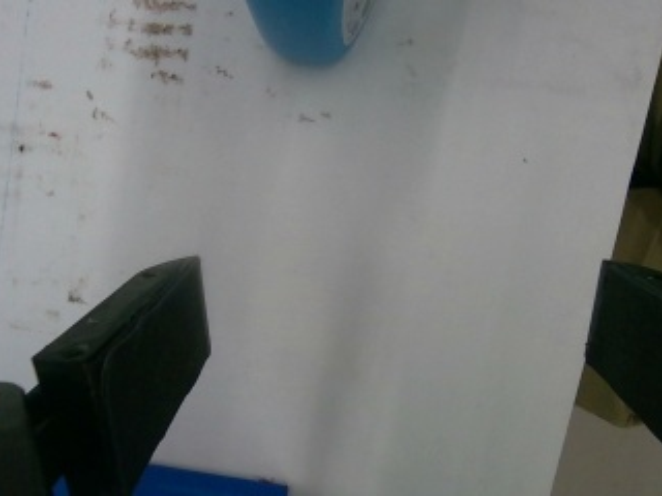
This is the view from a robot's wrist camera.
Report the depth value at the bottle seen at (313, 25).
around 6.4 inches
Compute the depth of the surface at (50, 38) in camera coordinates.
around 8.5 inches
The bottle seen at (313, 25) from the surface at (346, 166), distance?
around 2.8 inches
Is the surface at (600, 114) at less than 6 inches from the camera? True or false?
false
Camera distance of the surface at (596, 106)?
around 8.3 inches
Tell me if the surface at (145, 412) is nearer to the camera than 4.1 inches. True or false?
true
